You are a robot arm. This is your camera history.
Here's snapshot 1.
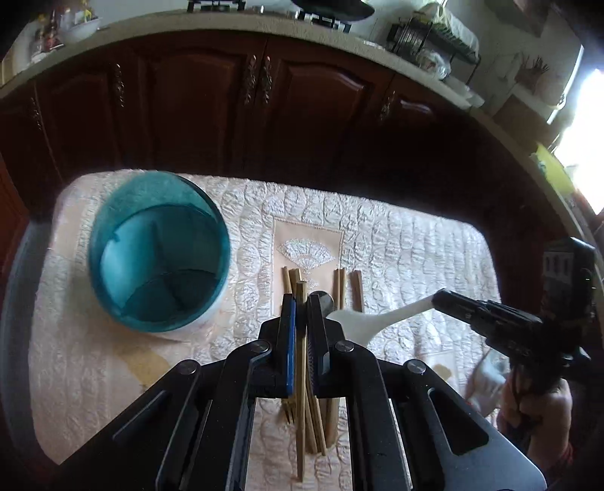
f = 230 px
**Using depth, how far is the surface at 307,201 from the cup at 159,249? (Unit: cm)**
20.2cm

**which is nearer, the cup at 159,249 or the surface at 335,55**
the cup at 159,249

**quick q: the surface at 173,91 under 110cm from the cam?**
yes

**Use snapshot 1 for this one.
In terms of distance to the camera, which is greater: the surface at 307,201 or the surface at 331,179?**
the surface at 331,179

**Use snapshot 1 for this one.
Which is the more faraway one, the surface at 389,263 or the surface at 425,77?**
the surface at 425,77

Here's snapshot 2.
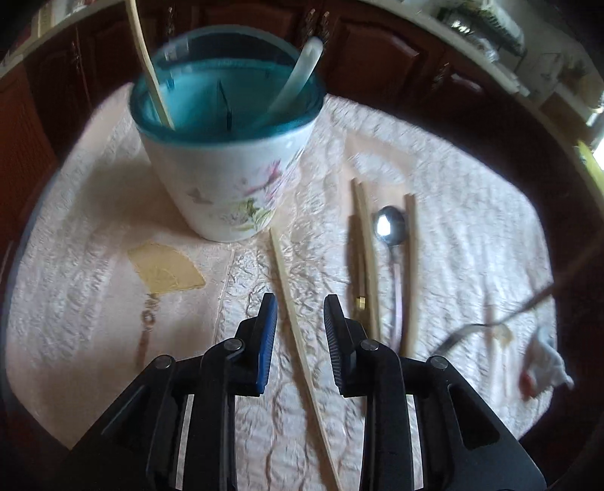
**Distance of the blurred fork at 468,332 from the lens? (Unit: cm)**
18.8cm

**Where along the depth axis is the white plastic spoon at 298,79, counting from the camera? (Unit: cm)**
12.6cm

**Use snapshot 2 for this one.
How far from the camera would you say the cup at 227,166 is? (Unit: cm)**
10.4cm

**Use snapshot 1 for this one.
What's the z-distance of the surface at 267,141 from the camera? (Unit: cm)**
69.8cm

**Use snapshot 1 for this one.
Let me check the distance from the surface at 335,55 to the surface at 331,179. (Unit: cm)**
49.0cm

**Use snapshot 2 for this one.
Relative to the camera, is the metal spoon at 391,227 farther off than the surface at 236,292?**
yes

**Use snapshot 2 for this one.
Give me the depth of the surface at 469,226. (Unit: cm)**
26.8cm

